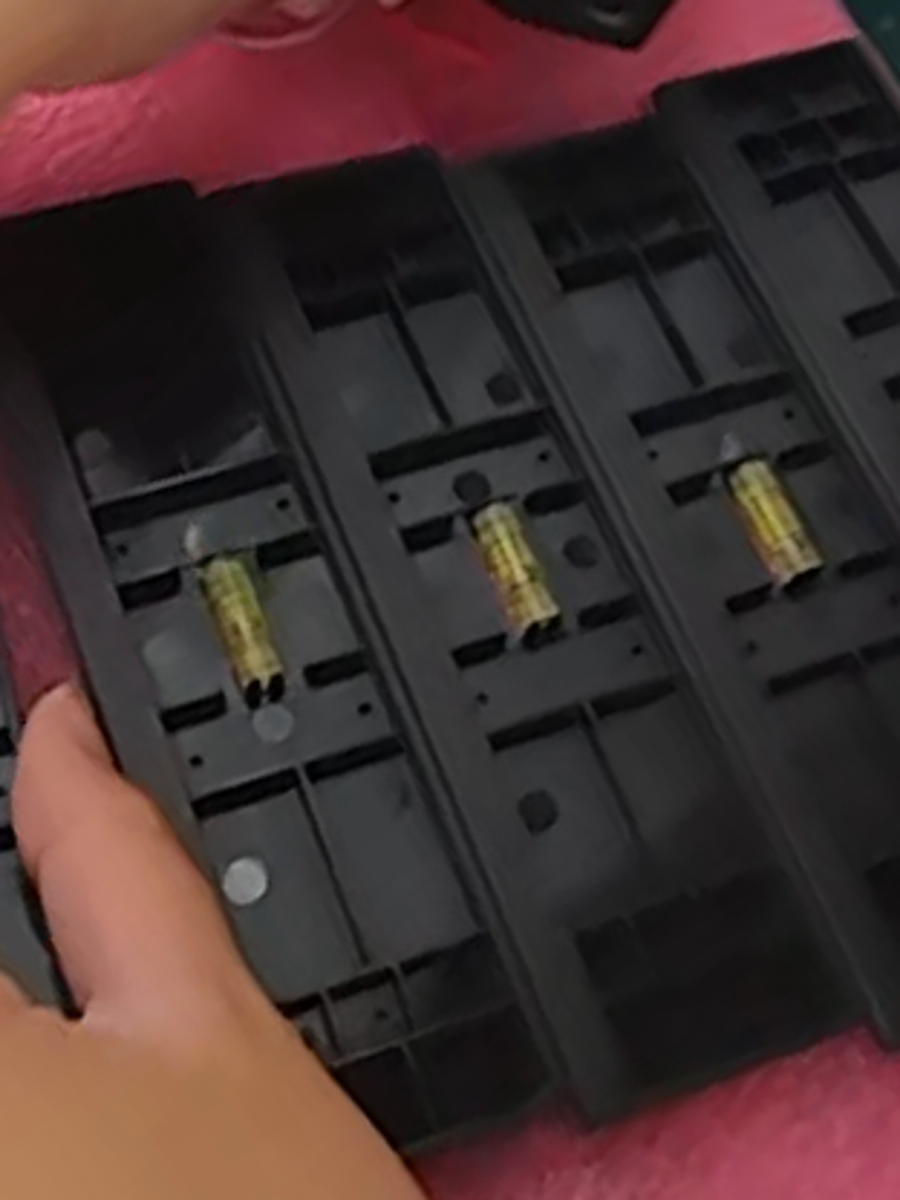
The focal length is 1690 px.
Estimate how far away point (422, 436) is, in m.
0.25
